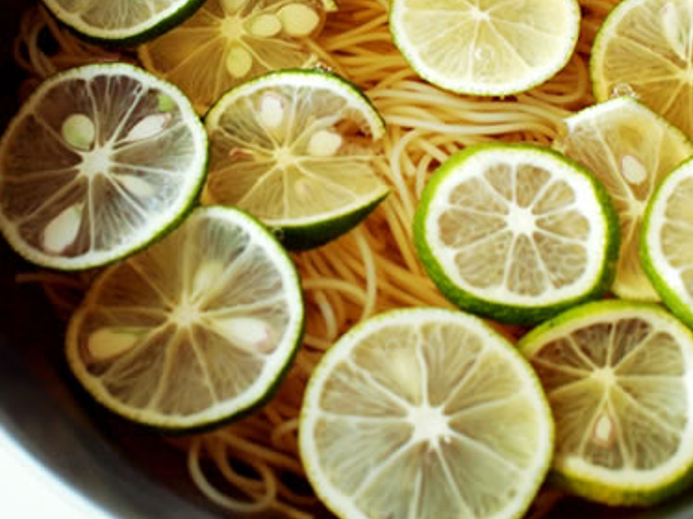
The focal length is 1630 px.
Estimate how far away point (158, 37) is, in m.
0.353
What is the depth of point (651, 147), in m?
0.336
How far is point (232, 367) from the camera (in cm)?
31.1
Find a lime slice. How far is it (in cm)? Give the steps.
Location: (425, 430)
Endpoints: (315, 369), (536, 493)
Span in the image = sqrt((536 - 315)**2 + (493 - 369)**2) = 253 px
Real span ~ 4.7 cm
Distance from the camera = focal length * real span / span in the image = 1630 * 4.7 / 253 = 30.3 cm
